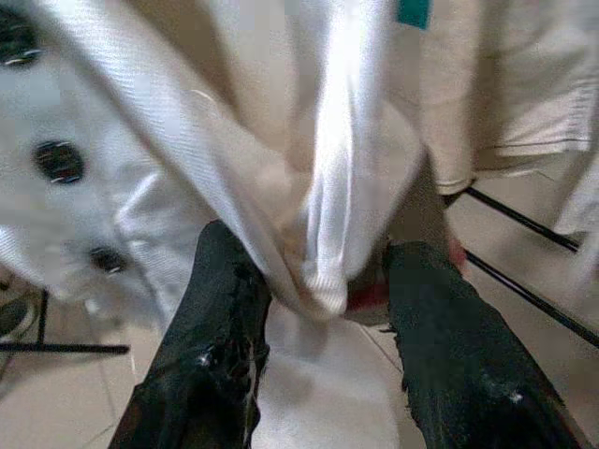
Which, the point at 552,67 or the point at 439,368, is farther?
the point at 552,67

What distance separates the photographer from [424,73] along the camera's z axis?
1.134 ft

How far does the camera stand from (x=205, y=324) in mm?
61

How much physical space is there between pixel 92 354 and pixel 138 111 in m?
1.121

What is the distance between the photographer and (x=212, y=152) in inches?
2.60

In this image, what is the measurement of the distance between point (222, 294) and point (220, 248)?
0.46 inches

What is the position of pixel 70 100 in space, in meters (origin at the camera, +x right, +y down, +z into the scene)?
(-0.044, -0.024, 0.073)

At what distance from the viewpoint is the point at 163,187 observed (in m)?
0.083

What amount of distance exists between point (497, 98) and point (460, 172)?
79 millimetres

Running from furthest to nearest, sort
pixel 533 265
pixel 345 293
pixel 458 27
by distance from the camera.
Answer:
1. pixel 533 265
2. pixel 458 27
3. pixel 345 293

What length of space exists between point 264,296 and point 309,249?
0.046 feet

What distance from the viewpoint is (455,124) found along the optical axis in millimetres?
355

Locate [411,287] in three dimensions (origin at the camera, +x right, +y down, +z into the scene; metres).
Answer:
(0.024, 0.014, 0.078)

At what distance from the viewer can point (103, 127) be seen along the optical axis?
0.075 m

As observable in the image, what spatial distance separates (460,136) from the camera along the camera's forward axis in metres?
0.363

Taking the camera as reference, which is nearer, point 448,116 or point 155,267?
point 155,267

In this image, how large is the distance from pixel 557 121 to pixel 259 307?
43.3cm

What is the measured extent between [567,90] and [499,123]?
6.5 centimetres

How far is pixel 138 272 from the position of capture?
0.105 meters

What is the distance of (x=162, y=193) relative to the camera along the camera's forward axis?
0.084 metres

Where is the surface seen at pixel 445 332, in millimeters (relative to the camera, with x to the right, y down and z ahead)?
(26, 20, 66)

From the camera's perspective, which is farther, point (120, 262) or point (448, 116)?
point (448, 116)

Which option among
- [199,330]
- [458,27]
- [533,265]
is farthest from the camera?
[533,265]
